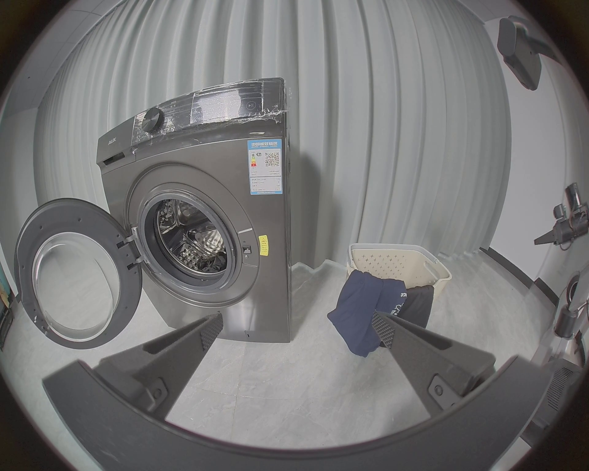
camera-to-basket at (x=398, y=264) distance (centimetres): 66.4
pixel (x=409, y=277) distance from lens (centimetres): 66.1
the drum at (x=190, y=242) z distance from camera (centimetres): 70.9
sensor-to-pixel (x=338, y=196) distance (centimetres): 92.4
